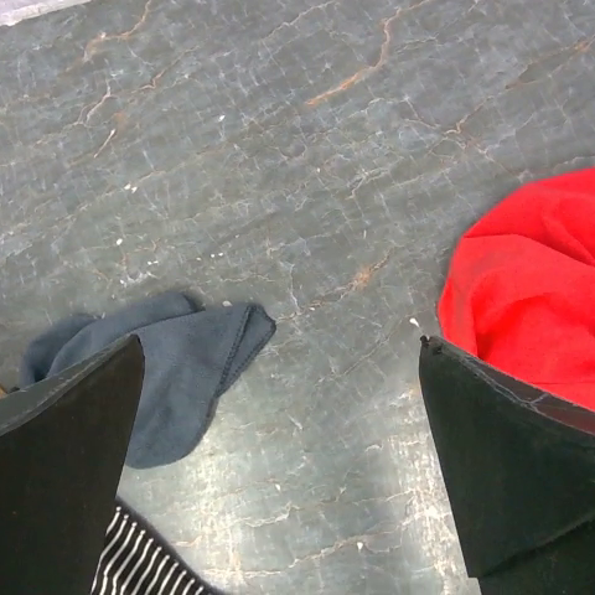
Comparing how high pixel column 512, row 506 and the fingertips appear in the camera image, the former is lower.
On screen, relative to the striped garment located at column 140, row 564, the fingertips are higher.
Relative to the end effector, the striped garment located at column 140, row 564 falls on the left.
